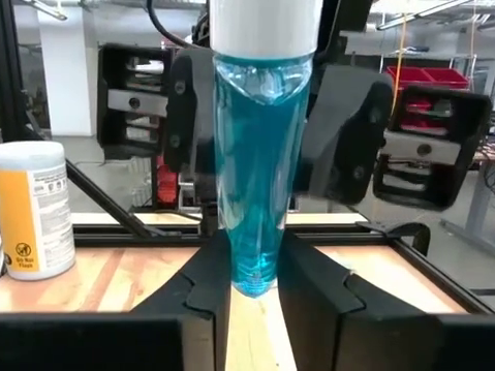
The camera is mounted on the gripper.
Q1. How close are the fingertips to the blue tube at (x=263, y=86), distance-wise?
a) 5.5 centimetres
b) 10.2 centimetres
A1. a) 5.5 centimetres

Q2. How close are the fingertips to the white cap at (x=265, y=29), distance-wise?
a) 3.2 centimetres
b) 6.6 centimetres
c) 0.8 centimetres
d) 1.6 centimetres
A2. b) 6.6 centimetres

